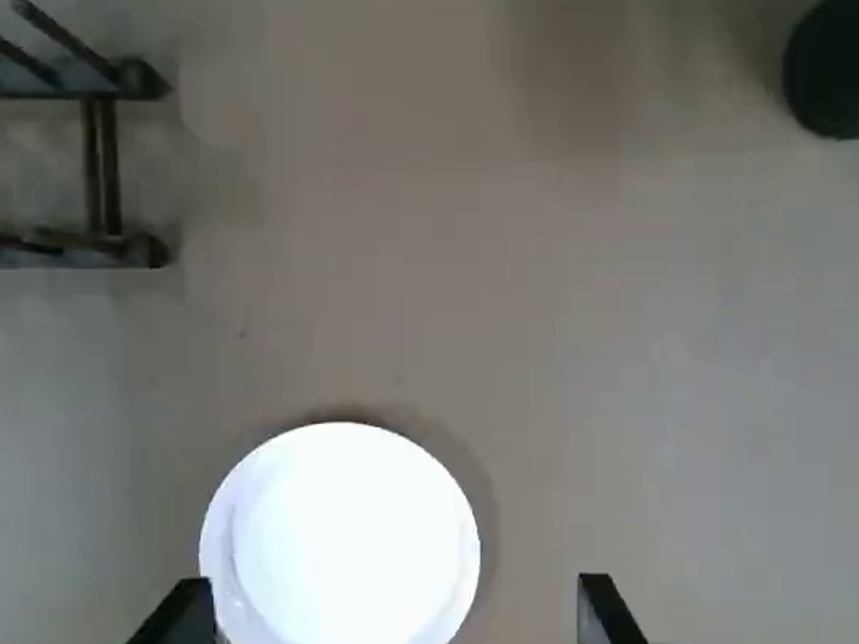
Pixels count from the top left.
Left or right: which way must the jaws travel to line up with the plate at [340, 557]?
Left.
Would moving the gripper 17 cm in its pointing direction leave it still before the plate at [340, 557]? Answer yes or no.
Yes.
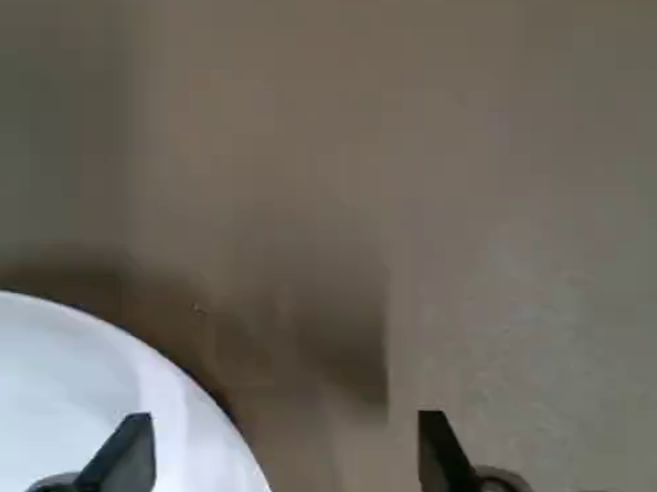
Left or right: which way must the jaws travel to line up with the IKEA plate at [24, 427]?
Left.
